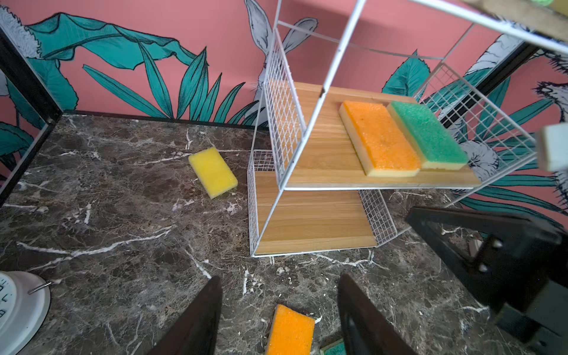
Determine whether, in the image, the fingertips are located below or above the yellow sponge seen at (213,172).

Below.

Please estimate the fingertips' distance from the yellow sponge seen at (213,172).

About 16.0 inches.

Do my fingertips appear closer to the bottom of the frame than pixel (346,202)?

Yes.

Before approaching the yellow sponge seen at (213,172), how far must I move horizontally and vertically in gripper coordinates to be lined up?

Left 6.0 inches / down 4.8 inches.

